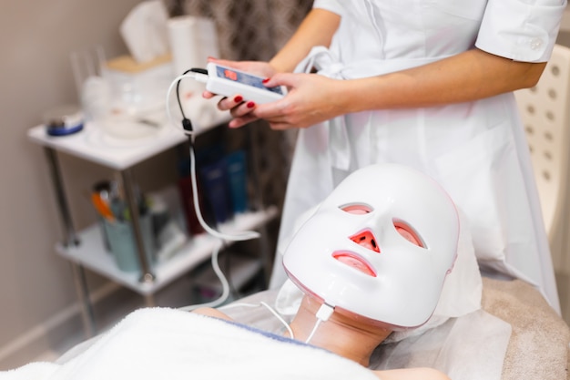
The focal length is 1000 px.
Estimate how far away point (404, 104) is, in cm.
135.9
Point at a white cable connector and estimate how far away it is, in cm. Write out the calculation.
Position in the image: (320, 318)
Edge pixels: (306, 342), (329, 304)
Size in the image = √((329 - 306)² + (342 - 304)²) = 44 px
Actual size ≈ 5.3 cm
Distance from the camera = focal length × actual size / size in the image = 1000 × 5.3 / 44 = 120.5 cm
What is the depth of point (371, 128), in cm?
141.4
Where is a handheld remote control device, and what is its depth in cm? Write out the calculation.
Position in the image: (240, 85)
Edge pixels: (208, 75), (283, 96)
Size in the image = √((283 - 208)² + (96 - 75)²) = 78 px
Actual size ≈ 10.7 cm
Distance from the camera = focal length × actual size / size in the image = 1000 × 10.7 / 78 = 137.2 cm
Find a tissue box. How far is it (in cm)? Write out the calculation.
Position in the image: (138, 82)
Edge pixels: (109, 83), (173, 78)
Size in the image = √((173 - 109)² + (83 - 78)²) = 64 px
Actual size ≈ 12.8 cm
Distance from the camera = focal length × actual size / size in the image = 1000 × 12.8 / 64 = 200.0 cm
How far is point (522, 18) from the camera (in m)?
1.272
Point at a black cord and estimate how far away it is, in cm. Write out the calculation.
Position in the image: (178, 97)
Edge pixels: (184, 129), (192, 67)
Size in the image = √((192 - 184)² + (129 - 67)²) = 63 px
Actual size ≈ 8.9 cm
Distance from the camera = focal length × actual size / size in the image = 1000 × 8.9 / 63 = 141.3 cm
